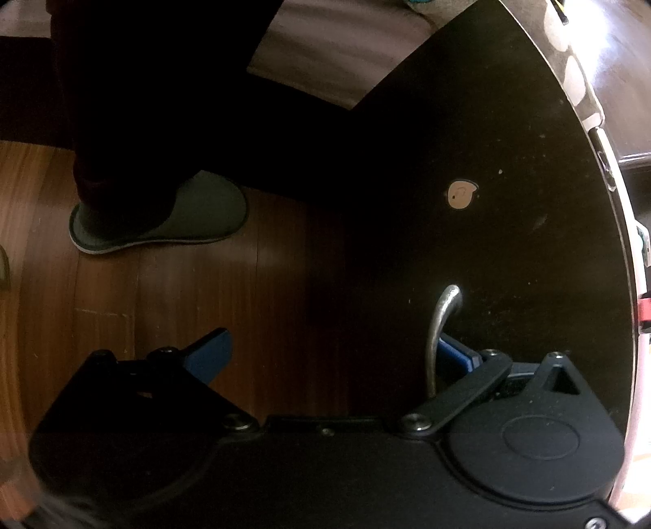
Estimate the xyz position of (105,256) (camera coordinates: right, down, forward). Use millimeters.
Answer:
(-287, -13, 310)

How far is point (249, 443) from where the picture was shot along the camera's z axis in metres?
0.048

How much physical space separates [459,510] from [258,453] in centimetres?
3.6

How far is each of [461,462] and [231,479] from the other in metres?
0.040

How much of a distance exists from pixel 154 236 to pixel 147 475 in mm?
350

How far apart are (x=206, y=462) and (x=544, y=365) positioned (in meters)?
0.097

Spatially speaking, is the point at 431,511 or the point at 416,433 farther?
the point at 416,433

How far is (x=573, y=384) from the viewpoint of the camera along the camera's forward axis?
0.067m

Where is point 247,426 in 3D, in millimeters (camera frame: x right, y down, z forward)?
(-17, 33, 55)

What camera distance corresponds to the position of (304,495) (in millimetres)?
37

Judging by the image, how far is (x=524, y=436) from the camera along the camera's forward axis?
4.4cm

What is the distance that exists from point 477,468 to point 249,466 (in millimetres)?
40

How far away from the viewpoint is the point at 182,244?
37.4 centimetres

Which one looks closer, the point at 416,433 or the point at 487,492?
the point at 487,492

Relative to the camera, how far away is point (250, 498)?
0.035 m

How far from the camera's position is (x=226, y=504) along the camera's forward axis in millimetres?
33

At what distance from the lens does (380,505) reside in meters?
0.035

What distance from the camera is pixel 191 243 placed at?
38.3 centimetres

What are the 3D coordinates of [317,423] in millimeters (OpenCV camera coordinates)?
(-3, 35, 61)

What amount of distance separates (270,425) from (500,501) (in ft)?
0.159
